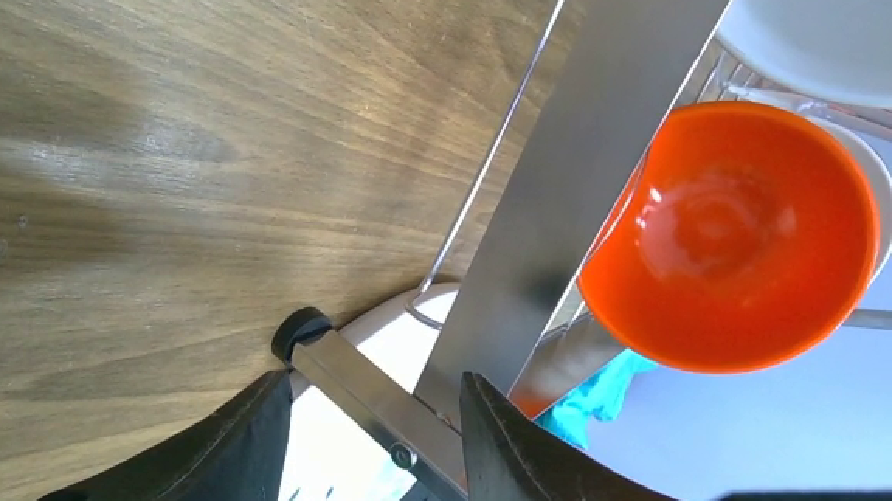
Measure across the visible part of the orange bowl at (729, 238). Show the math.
Actual span ~ 10.4 cm
Opposite edges: (675, 366), (811, 122)
Apparent span = sqrt((811 - 675)**2 + (366 - 122)**2) = 279 px
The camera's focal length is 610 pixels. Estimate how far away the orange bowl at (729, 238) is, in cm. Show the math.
Distance from the camera = focal length * actual span / apparent span = 610 * 10.4 / 279 = 22.7 cm
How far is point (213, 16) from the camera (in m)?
0.130
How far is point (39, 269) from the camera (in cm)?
13.5
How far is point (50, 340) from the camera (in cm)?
14.8
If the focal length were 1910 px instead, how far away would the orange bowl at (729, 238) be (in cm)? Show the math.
Distance from the camera = focal length * actual span / apparent span = 1910 * 10.4 / 279 = 71.2 cm
